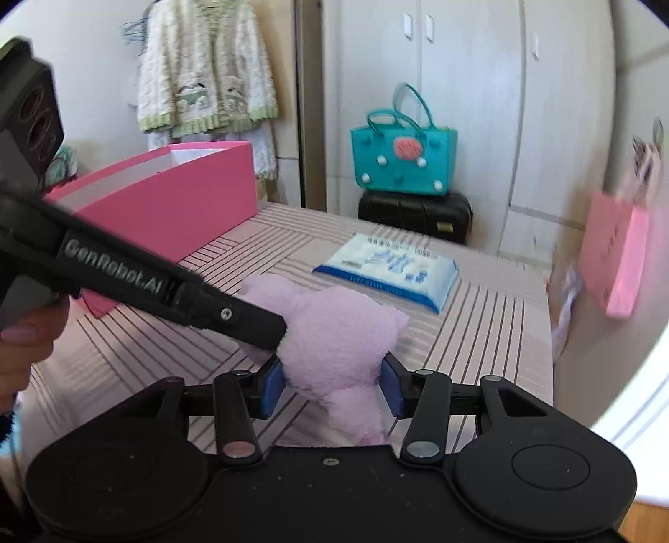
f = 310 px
> For this image, determine the depth of the purple plush toy at pixel 335,334. Report lengths in cm.
It's 13 cm away.
> If I'm looking through this camera, how far away is point 312,353, in cm?
The depth is 13 cm.
> From this vantage point, how far off is point 454,441, in cm?
Point 454,441 sits about 16 cm away.
> I'd like the distance from the camera to the big pink box at pixel 176,201. Report lengths in cm.
About 31 cm from the camera.
